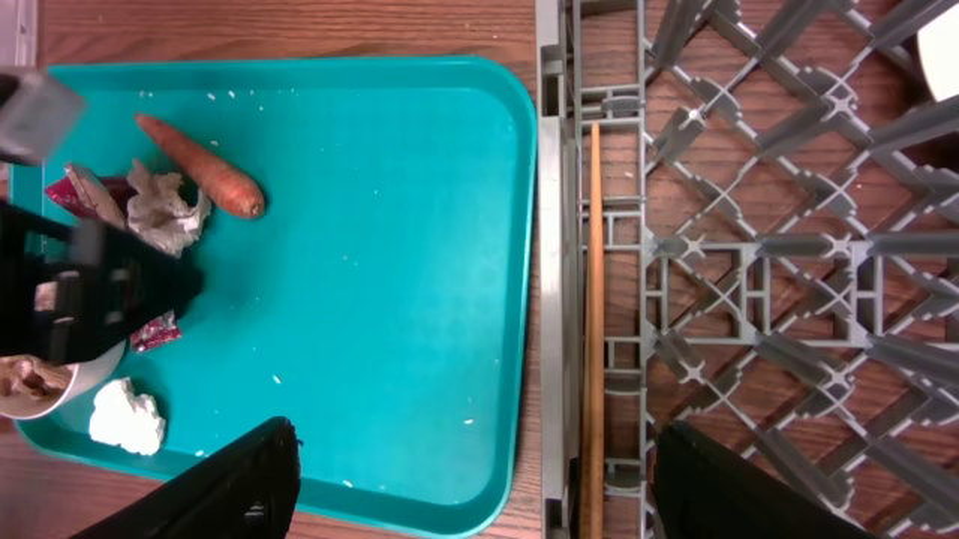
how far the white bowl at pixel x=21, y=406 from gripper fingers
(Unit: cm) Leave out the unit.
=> 42.2
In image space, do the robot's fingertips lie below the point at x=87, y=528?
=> no
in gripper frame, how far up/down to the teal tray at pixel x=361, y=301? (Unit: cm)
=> 8.7 down
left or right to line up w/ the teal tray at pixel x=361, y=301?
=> left
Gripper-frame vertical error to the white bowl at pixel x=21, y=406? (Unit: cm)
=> 16.6 down
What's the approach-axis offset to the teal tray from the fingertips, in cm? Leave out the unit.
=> 21.7
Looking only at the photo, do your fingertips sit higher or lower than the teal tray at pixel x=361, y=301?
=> lower
